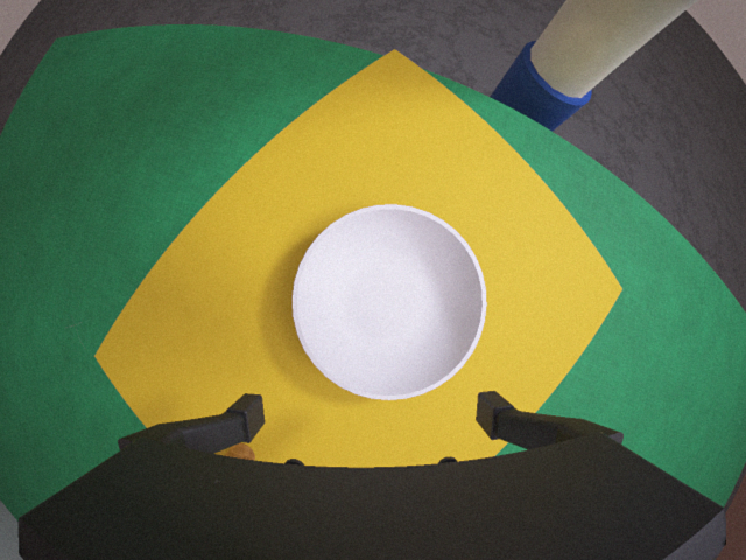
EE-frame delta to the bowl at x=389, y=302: right 0.01 m, up 0.04 m, forward 0.10 m
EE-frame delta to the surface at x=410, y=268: right 0.03 m, up 0.07 m, forward 0.10 m
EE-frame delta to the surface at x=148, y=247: left 0.19 m, up 0.09 m, forward 0.10 m
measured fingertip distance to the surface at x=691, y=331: 0.44 m
